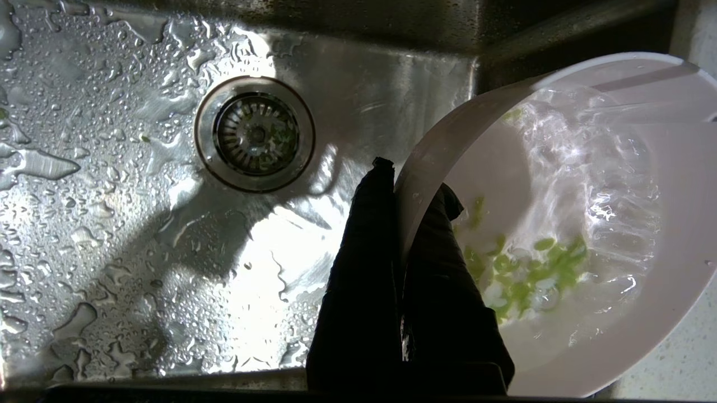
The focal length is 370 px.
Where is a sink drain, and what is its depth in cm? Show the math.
Location: (252, 125)
Opposite edges: (195, 134), (313, 134)
Size in pixels = 313 − 195 = 118 px
Real size ≈ 11.6 cm
Depth = focal length × real size ÷ size in pixels = 370 × 11.6 ÷ 118 = 36.4 cm
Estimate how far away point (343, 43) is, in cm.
36.8
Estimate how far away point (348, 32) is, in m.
0.358
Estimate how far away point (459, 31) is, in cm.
34.0
